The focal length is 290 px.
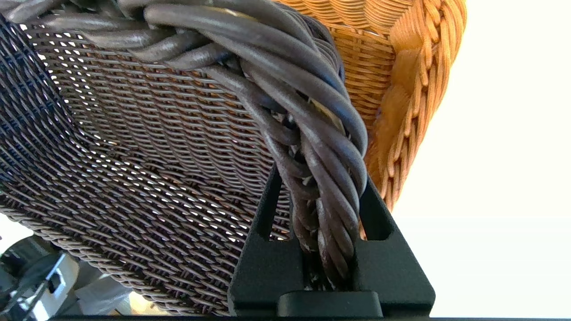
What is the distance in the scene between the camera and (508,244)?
269 mm

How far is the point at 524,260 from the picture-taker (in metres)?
0.268

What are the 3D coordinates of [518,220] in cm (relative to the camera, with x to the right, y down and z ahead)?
(21.0, 5.3, 25.8)

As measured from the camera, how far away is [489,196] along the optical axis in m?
0.263

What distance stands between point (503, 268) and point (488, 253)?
1.9cm

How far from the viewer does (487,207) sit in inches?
10.48

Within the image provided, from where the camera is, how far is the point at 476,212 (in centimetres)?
27.2

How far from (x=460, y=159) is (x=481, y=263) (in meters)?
0.113

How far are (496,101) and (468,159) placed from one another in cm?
5.4

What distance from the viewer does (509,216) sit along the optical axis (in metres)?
0.260

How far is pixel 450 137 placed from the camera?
25.9 cm

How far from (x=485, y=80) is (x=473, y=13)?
0.053 meters

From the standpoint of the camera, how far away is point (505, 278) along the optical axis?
28.2cm

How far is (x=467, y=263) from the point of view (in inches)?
11.55

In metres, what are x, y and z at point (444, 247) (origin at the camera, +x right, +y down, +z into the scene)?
(0.165, 0.089, 0.298)

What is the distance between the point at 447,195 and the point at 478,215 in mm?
33

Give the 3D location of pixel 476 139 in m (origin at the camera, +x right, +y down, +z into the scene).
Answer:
(0.167, -0.020, 0.250)
